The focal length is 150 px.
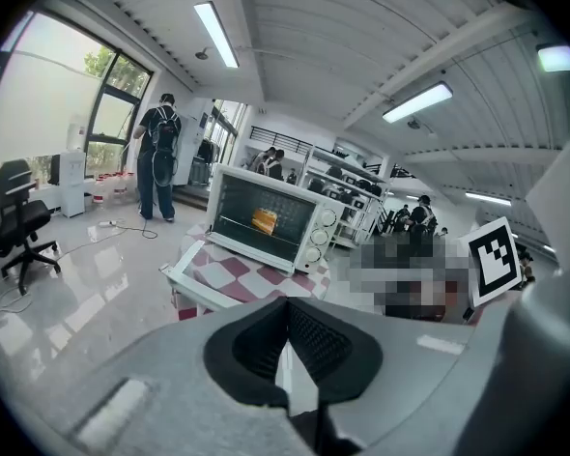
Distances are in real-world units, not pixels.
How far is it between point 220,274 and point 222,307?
0.099 metres

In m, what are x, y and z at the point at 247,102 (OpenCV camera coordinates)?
(-0.860, -2.894, 2.691)

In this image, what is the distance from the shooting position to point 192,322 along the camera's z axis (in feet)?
0.201

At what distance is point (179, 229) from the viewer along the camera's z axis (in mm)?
1873

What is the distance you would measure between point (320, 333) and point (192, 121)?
4453mm

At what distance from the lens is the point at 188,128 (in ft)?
8.917

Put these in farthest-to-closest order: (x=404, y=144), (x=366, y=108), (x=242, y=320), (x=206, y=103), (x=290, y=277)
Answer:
(x=206, y=103) > (x=404, y=144) > (x=366, y=108) > (x=290, y=277) > (x=242, y=320)

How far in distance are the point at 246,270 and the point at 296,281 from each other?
157 millimetres

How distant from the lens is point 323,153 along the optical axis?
263.8 cm

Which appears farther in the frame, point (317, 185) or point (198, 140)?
point (198, 140)

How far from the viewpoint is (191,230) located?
0.511 metres

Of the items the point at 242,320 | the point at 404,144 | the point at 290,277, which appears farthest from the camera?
the point at 404,144

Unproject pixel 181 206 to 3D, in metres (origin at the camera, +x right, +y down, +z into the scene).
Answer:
(-2.139, -0.442, 2.621)

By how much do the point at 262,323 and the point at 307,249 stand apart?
38.4 cm

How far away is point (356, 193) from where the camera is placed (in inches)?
125.88

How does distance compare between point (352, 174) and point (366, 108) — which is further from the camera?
point (352, 174)

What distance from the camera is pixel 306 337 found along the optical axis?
79mm

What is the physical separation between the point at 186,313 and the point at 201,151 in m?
4.641

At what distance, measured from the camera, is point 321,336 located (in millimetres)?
67

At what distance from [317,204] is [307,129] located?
4.647 meters

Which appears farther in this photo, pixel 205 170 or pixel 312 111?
pixel 205 170

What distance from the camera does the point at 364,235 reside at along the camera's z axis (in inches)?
134.75

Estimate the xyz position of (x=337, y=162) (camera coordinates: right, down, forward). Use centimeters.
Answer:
(112.7, -139.5, 286.7)
